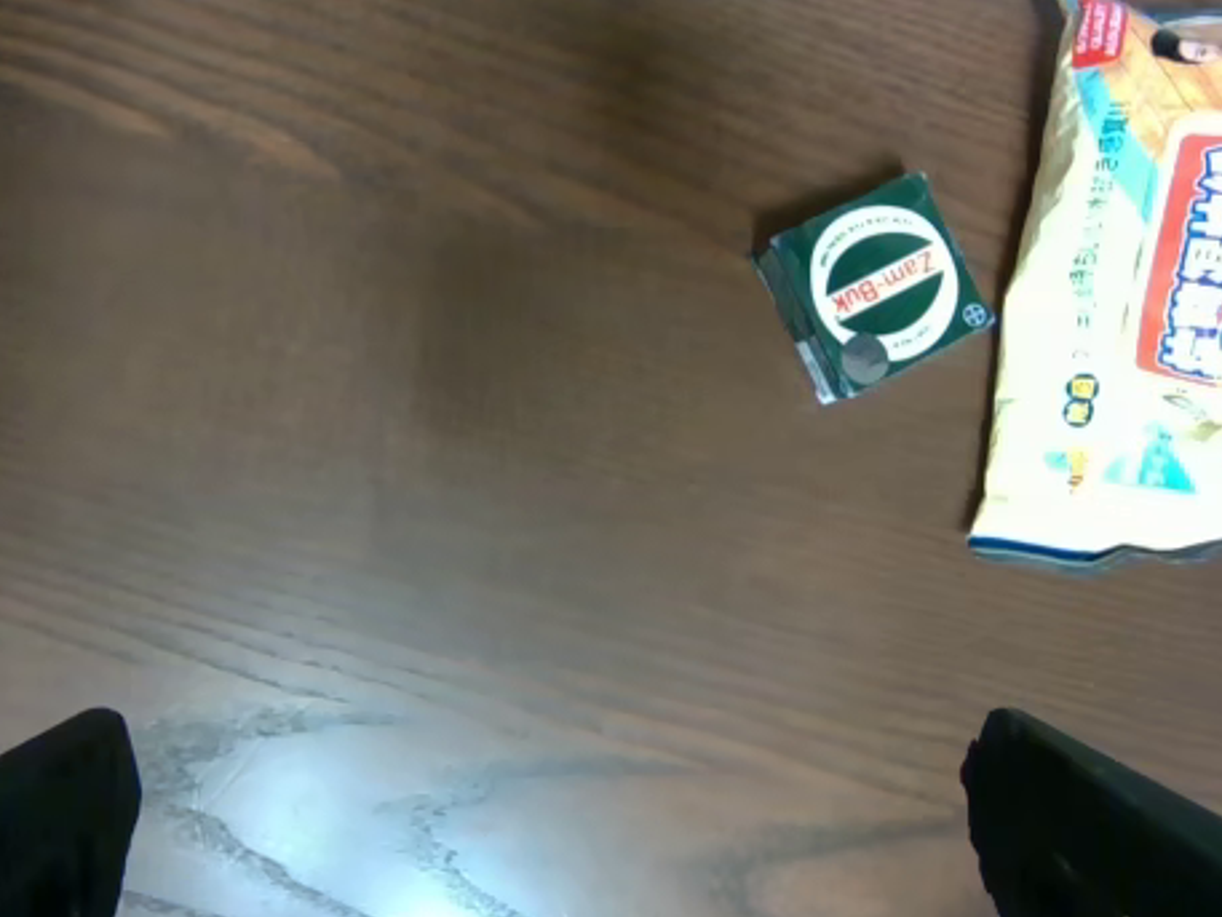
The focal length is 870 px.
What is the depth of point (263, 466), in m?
0.30
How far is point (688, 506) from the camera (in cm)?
31.7
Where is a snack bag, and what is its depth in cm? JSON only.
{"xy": [1193, 388], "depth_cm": 29.6}
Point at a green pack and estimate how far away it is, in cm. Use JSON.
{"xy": [867, 276], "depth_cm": 30.4}
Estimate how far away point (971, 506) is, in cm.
33.1
